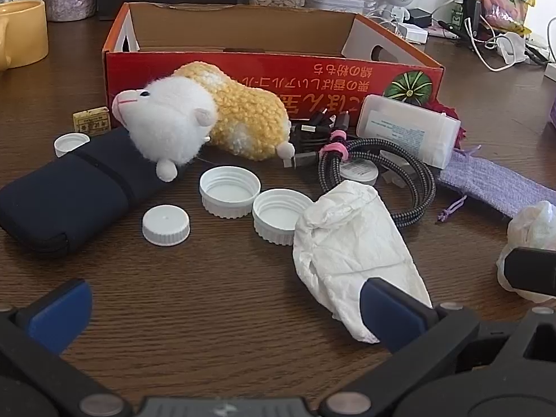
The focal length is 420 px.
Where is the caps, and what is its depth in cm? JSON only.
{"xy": [230, 191], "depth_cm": 28.1}
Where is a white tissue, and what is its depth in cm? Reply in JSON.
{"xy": [354, 247], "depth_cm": 23.6}
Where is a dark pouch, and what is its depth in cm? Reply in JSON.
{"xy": [66, 196], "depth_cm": 24.4}
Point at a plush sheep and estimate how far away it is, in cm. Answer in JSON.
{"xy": [201, 126], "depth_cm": 26.4}
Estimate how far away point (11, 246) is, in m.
0.24
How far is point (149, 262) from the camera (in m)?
0.24
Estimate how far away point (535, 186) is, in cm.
33.2
